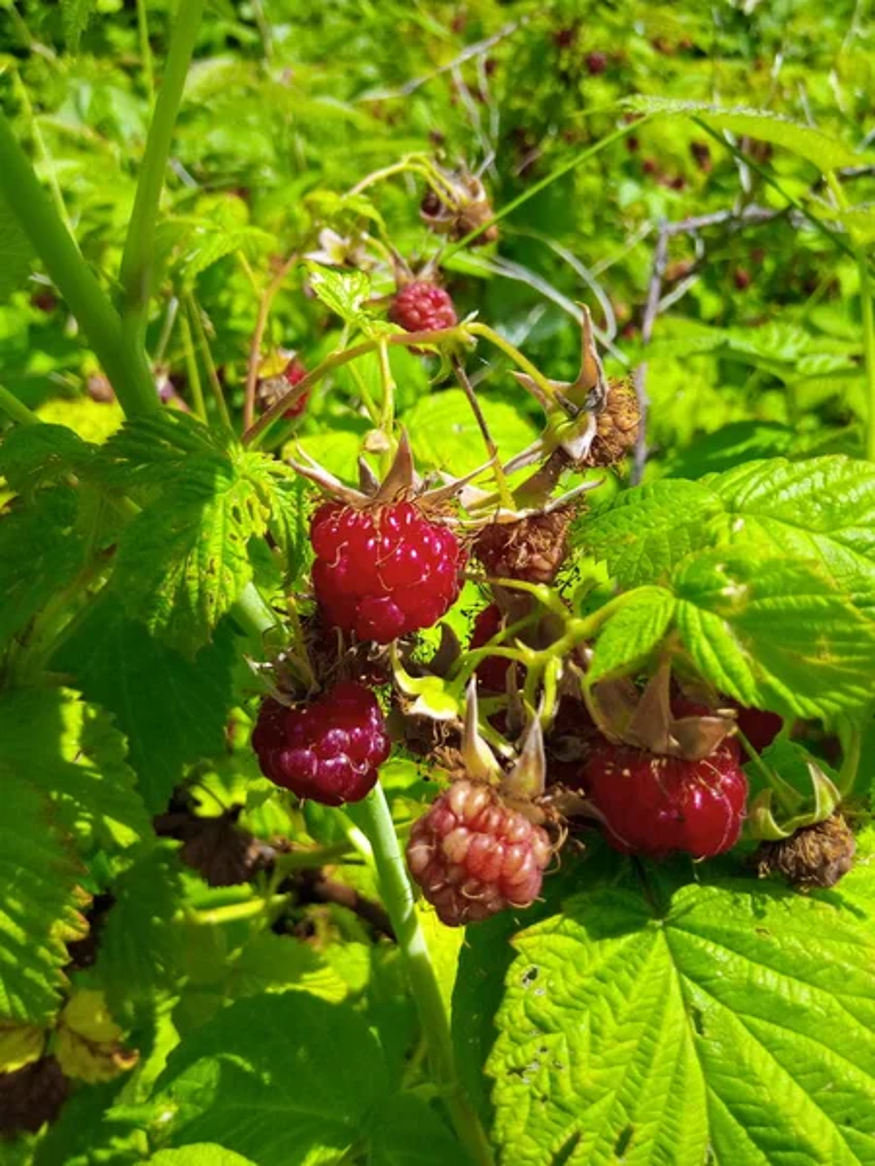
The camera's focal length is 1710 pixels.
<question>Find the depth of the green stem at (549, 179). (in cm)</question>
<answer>~25.7 cm</answer>
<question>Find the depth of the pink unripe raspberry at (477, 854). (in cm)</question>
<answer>~16.8 cm</answer>
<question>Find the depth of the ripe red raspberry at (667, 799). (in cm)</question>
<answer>~17.3 cm</answer>
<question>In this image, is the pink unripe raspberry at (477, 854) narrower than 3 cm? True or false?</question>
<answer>True</answer>
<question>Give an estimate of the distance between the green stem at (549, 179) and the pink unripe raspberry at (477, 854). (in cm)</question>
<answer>~12.6 cm</answer>
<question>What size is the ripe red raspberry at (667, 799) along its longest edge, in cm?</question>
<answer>~1.7 cm</answer>
